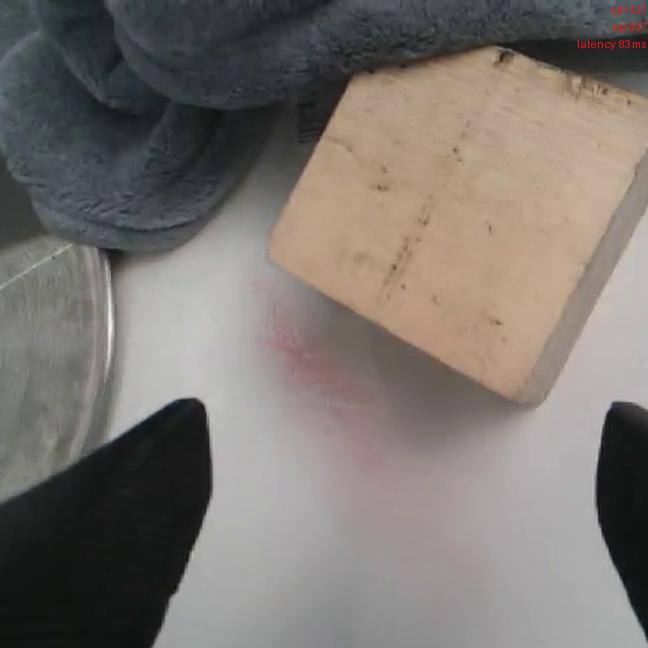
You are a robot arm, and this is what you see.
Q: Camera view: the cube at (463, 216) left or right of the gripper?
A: Right, no doubt.
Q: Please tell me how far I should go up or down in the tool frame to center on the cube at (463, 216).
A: Just 3.4 cm up.
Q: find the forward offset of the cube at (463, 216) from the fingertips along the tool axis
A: Looks like 6.1 cm.
